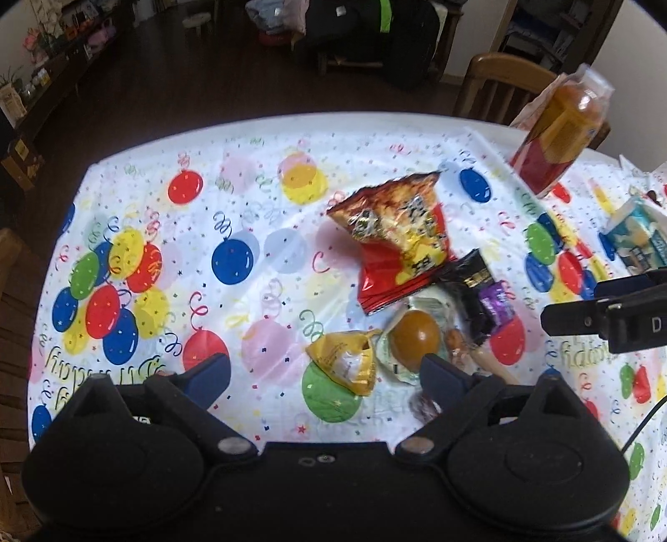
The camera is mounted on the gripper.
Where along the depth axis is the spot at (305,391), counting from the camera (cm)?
22.5 cm
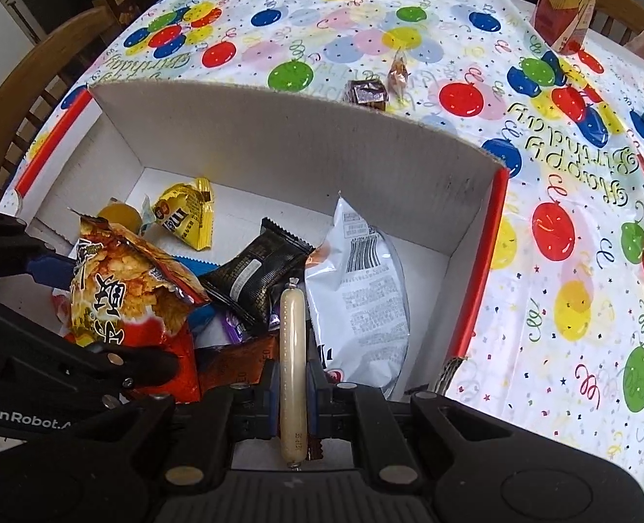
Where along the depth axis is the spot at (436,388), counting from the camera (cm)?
13.0 cm
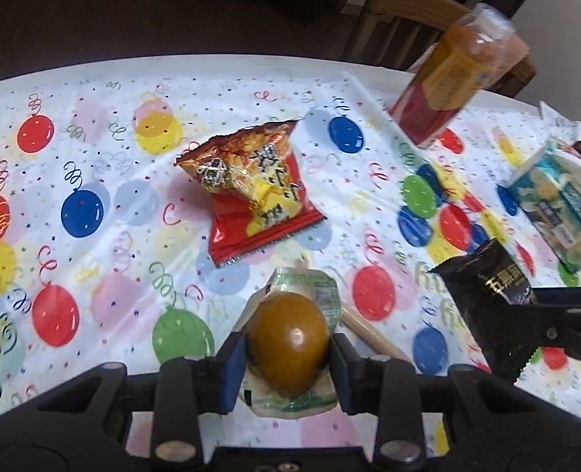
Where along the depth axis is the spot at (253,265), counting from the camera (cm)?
30.8 cm
